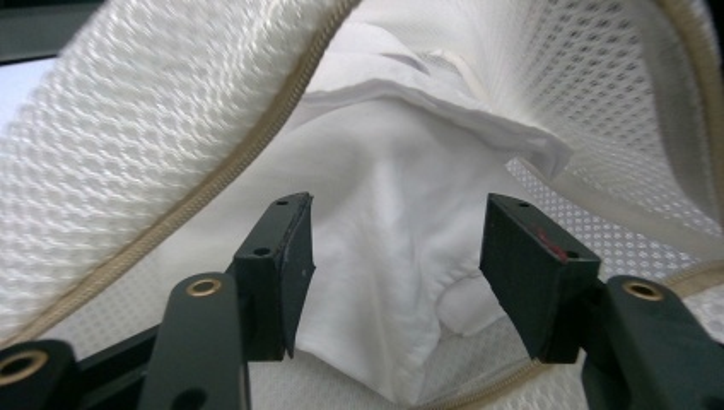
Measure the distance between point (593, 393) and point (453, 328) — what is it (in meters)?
0.12

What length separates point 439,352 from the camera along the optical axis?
0.17 meters

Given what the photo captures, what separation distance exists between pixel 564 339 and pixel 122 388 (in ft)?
0.26

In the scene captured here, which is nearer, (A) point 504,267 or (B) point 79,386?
(B) point 79,386

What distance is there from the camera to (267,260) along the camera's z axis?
0.07m

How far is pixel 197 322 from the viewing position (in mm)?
58

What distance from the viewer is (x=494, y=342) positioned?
0.578 feet

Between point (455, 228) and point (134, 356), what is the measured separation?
164 millimetres

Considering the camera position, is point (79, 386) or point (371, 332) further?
point (371, 332)

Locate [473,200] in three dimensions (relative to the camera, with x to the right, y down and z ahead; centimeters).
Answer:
(6.2, -0.3, 20.6)

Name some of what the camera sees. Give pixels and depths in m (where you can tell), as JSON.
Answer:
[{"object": "white cloth", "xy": [402, 180]}, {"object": "bag", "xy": [156, 128], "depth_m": 0.090}]

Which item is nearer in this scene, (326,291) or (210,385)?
(210,385)

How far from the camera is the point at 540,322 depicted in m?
0.07

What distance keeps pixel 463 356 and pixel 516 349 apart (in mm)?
25

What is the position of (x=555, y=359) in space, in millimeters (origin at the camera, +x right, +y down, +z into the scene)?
(39, 31, 75)

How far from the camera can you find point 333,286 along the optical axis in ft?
0.58

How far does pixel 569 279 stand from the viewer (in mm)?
69

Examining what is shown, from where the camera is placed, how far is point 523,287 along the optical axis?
0.268 ft
